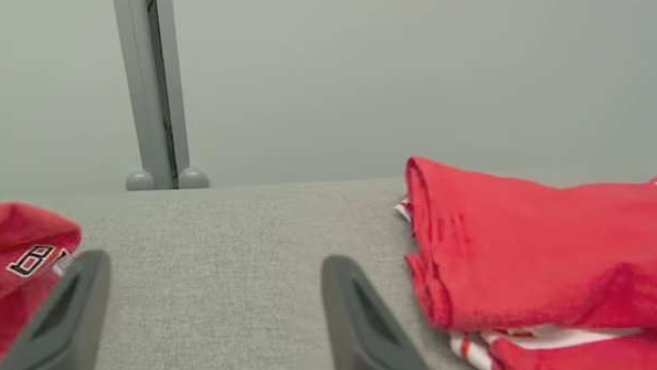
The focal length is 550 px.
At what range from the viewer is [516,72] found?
0.708 m

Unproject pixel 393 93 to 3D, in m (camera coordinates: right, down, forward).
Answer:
(0.076, -0.111, 0.699)

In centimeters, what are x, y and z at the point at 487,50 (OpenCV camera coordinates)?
(18.0, -15.5, 69.1)

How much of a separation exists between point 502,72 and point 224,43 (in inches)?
13.07

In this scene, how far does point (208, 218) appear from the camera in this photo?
0.366m

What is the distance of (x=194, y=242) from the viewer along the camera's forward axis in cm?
33.0

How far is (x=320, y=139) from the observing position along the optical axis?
0.715m

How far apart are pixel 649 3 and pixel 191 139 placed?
21.53 inches

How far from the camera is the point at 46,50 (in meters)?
0.615

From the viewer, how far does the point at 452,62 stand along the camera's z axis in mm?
692

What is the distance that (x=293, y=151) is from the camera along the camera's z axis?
2.358ft

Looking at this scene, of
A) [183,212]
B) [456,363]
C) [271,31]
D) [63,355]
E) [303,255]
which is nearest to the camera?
[63,355]

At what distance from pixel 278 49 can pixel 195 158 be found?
0.572ft

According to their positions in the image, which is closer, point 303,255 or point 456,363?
point 456,363

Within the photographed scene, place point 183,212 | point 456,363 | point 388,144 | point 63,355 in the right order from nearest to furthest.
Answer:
point 63,355, point 456,363, point 183,212, point 388,144

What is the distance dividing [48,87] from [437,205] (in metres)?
0.528

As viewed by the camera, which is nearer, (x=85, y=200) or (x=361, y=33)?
(x=85, y=200)

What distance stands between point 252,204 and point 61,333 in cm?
31.2

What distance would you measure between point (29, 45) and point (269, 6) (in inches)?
11.40

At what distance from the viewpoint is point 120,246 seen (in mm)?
322

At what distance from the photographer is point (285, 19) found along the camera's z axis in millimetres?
643

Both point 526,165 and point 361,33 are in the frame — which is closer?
point 361,33

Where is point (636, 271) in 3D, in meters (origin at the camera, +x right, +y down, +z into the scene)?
(0.129, 0.037, 0.252)
